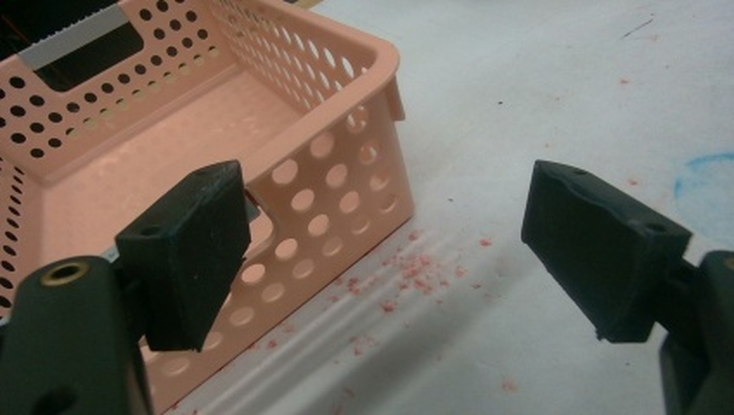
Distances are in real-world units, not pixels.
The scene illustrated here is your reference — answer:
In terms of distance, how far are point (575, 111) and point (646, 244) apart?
0.497ft

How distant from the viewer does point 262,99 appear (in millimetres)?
292

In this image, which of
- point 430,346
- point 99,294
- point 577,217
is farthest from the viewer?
point 430,346

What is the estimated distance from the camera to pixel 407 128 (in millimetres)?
223

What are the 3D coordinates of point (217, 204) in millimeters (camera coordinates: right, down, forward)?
(-33, -1, 84)

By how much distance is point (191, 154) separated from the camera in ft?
0.89

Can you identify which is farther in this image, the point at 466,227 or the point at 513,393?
the point at 466,227

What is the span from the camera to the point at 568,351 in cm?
12.6

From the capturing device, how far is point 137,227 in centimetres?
7.0

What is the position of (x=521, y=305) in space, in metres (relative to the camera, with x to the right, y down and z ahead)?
(0.059, 0.037, 0.140)

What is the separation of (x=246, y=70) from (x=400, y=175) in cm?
23.5

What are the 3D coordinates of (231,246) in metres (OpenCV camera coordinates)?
(-0.033, 0.010, 0.092)

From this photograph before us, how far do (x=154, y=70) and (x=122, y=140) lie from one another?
0.219ft

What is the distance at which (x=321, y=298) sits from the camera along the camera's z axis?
166mm

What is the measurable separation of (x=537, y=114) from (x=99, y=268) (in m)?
0.20

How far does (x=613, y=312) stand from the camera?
75 millimetres

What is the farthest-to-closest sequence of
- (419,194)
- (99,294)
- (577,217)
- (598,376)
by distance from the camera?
(419,194), (598,376), (577,217), (99,294)

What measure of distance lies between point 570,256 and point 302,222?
0.280 feet

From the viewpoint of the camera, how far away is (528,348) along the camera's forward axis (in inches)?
5.12

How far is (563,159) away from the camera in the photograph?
177mm

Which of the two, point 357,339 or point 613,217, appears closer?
point 613,217

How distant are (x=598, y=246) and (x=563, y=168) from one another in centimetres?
2.5
